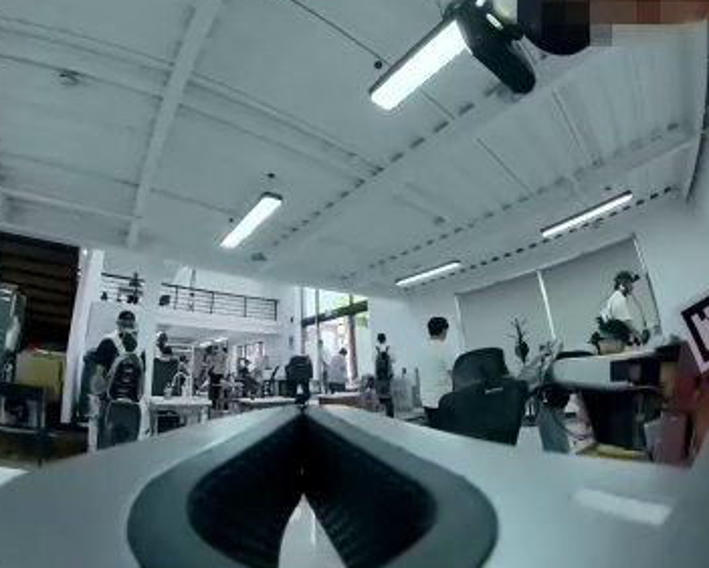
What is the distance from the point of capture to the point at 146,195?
2443mm

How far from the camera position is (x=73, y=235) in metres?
2.85

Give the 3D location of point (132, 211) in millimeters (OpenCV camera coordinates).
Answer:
(-2548, -825, 2885)

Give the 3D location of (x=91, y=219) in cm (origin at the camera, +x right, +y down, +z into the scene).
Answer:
(-334.9, -79.9, 299.1)

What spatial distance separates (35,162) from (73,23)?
1.74 meters

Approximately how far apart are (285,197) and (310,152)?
0.77 metres

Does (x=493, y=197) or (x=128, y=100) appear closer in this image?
(x=128, y=100)

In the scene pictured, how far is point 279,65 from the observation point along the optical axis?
64.22 inches

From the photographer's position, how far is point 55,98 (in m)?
1.33

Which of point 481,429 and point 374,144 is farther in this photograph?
point 374,144

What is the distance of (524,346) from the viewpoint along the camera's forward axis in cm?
520.3

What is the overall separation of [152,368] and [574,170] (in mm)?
5710

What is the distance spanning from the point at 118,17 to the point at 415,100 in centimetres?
205.5

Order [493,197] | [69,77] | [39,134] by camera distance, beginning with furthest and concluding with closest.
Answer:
[493,197], [39,134], [69,77]

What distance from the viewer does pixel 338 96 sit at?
6.383ft

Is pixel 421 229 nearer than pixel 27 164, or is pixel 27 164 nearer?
pixel 27 164

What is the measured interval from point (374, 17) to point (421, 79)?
1.537 ft

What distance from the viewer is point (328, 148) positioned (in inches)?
97.83

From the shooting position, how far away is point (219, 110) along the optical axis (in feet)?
6.17

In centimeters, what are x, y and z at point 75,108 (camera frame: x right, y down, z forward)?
(-204.4, -131.1, 148.0)

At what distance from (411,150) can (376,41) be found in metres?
1.13

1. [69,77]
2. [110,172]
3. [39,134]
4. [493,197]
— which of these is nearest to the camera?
[69,77]

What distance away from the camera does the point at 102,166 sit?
84.42 inches
